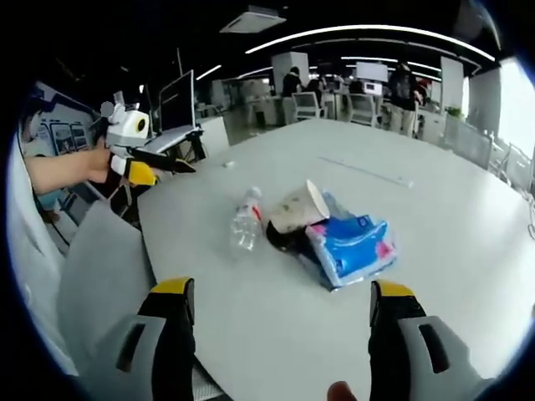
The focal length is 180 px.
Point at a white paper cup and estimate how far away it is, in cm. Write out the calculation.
Pixel: (303, 208)
Edges: (289, 194), (305, 225)
Size in the image = √((305 - 289)² + (225 - 194)²) = 35 px
Actual size ≈ 5.5 cm
Depth = focal length × actual size / size in the image = 180 × 5.5 / 35 = 28.3 cm
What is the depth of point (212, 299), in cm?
22.7
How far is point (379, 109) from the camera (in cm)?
235.4
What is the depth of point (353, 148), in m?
0.623
